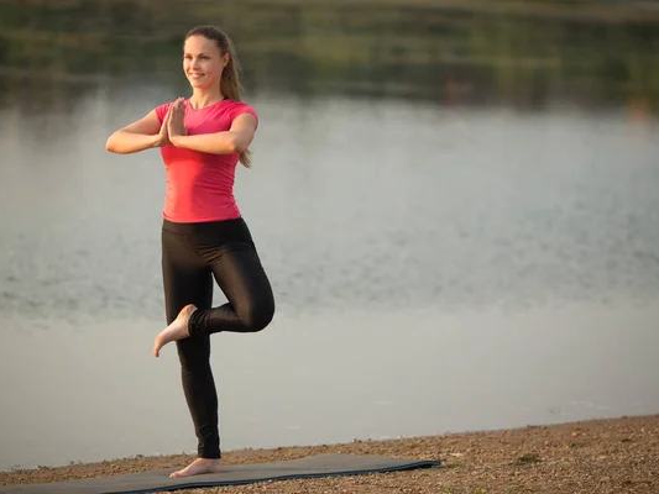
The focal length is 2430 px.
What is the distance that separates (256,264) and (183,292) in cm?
36

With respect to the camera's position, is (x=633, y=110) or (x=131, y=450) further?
(x=633, y=110)

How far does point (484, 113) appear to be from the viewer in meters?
61.1

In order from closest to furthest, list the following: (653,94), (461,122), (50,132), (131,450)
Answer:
(131,450), (50,132), (461,122), (653,94)

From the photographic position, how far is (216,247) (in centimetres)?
1006

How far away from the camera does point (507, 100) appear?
67488 mm

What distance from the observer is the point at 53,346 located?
17808 mm

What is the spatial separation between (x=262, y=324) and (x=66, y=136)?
3580 cm

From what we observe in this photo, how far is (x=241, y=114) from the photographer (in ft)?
32.8

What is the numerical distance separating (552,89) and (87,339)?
195ft

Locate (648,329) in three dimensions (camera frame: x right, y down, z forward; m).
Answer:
(2.70, 0.70, 20.60)

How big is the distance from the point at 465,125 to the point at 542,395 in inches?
1511

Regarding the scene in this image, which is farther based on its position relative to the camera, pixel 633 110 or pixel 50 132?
pixel 633 110

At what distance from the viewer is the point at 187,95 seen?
2247 inches

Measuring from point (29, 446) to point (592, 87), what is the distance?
210 feet

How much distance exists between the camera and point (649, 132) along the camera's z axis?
176 ft

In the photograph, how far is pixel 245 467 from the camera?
35.9 ft

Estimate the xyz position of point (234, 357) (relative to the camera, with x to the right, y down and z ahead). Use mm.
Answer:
(-671, 780, 17146)

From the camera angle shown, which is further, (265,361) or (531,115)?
(531,115)

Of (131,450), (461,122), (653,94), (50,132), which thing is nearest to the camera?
(131,450)

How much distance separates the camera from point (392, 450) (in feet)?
42.8

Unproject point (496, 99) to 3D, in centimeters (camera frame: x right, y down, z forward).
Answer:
(467, -413, 6804)

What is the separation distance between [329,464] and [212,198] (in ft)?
5.41
